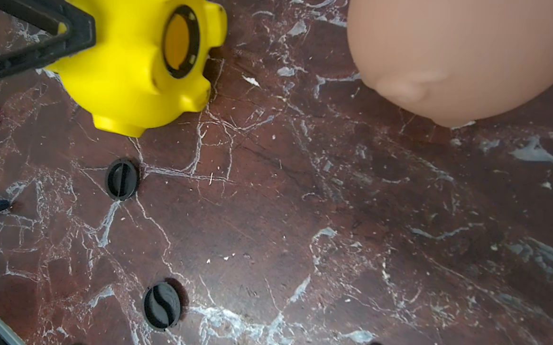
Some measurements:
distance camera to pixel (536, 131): 8 inches.
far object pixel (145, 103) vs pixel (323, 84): Pixel (323, 84).
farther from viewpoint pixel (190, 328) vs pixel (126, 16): Pixel (190, 328).
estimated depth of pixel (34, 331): 11 inches.
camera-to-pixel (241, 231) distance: 10 inches.
